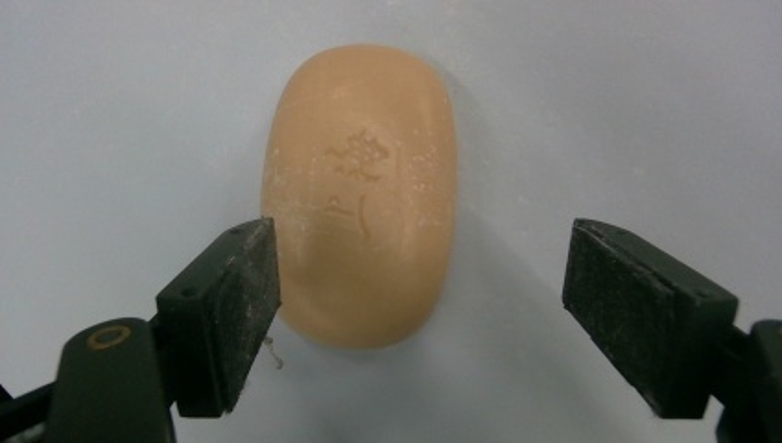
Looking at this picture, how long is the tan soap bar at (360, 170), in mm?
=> 86 millimeters
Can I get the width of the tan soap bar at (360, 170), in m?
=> 0.054 meters
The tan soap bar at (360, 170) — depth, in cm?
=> 10.8 centimeters
